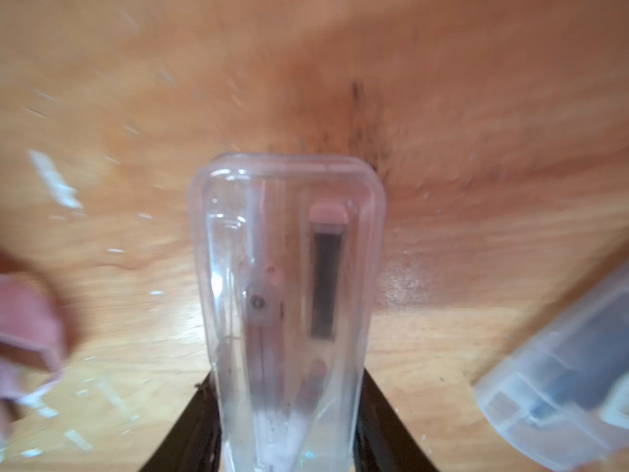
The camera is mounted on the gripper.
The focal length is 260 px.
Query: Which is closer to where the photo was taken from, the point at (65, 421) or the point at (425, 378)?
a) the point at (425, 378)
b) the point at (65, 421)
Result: a
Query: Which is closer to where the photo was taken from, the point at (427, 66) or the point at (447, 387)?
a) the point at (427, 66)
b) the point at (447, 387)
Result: a
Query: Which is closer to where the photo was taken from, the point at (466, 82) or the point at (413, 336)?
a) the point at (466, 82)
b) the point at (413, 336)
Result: a
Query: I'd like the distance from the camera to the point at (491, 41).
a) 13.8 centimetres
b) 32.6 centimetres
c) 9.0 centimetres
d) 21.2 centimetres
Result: c
